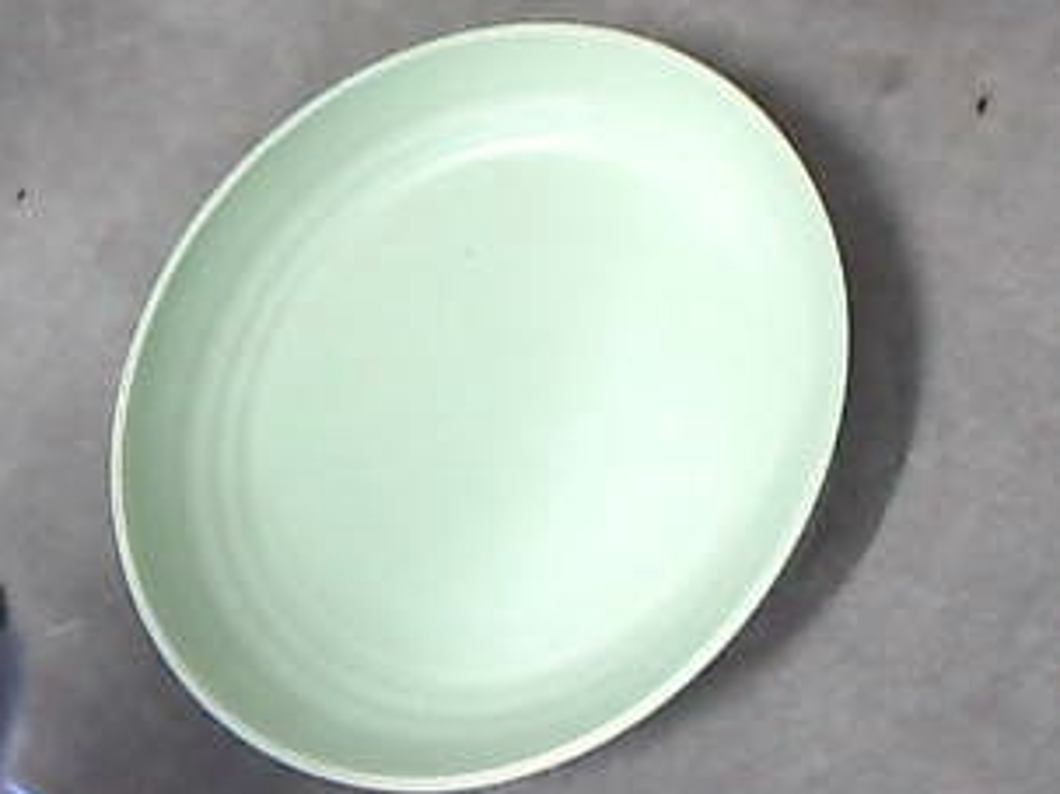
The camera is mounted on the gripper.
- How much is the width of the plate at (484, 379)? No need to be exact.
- 8 inches
